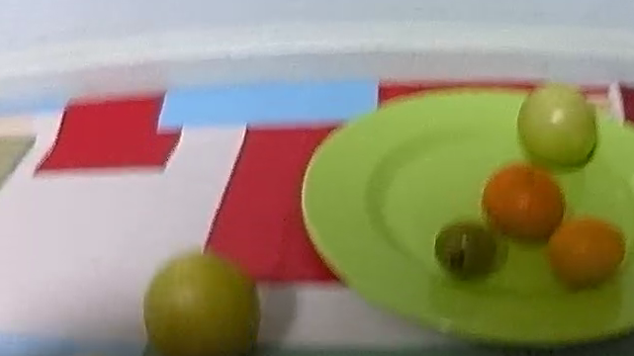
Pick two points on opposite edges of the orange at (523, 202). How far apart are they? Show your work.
Physical span ~ 3.7 cm
Edge pixels: (511, 238), (535, 167)
Span in pixels = sqrt((535 - 511)**2 + (238 - 167)**2) = 75 px
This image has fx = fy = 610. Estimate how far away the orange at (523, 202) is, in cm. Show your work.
Depth = focal length * physical span / span in pixels = 610 * 3.7 / 75 = 30.1 cm
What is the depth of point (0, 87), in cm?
42.7
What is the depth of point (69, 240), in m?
0.317
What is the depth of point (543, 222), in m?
0.290
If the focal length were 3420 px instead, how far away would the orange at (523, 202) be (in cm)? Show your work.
Depth = focal length * physical span / span in pixels = 3420 * 3.7 / 75 = 168.7 cm
